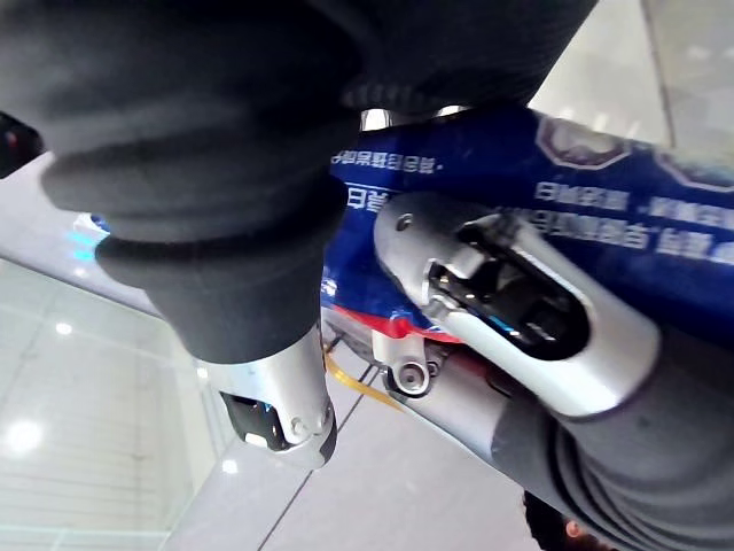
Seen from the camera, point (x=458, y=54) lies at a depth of 72 millimeters.
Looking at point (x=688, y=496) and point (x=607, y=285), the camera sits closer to point (x=688, y=496).
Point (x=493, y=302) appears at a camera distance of 65 millimeters.
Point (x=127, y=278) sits 56 millimeters from the camera.
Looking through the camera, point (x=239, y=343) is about 70 millimeters away.
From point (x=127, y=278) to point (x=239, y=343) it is 23 millimeters.
